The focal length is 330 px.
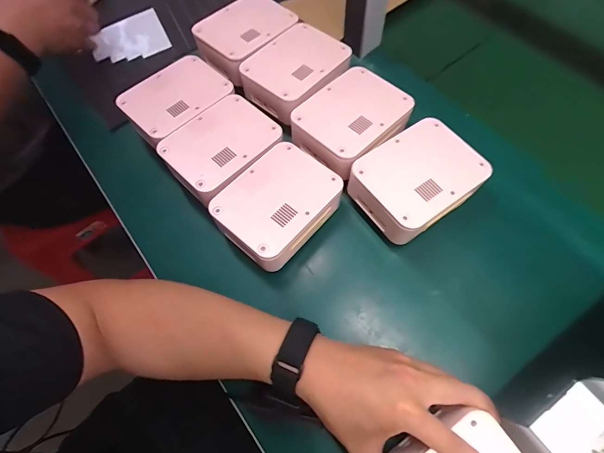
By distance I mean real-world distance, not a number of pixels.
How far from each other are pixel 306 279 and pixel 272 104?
22.3 cm

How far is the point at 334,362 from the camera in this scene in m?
0.272

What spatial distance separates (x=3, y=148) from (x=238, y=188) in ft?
1.467

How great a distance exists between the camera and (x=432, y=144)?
357 mm

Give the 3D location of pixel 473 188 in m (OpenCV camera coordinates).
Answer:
(0.178, -0.040, 0.337)

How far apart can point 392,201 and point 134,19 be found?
542 mm

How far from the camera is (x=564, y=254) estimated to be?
0.361 m

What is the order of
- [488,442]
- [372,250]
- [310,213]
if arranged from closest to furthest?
[488,442]
[310,213]
[372,250]

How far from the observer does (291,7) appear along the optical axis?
1.724 feet

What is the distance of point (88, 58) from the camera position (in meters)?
0.532

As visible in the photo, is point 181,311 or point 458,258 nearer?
point 181,311

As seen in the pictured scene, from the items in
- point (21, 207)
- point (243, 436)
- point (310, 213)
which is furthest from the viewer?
point (21, 207)

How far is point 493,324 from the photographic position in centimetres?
33.6

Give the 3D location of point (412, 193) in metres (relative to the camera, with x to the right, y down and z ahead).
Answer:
(0.114, -0.033, 0.333)

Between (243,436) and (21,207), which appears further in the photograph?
(21,207)

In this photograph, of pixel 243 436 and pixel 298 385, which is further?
pixel 243 436

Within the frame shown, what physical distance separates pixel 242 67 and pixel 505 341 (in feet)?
1.428

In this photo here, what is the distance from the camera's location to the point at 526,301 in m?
0.343

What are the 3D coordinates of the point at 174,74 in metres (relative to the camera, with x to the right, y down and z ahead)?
(-0.171, -0.204, 0.437)

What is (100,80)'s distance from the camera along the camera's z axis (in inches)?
22.82

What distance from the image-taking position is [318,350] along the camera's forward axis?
284 mm

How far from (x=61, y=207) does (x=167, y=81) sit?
1.337ft

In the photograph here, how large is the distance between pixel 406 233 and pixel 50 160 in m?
0.587
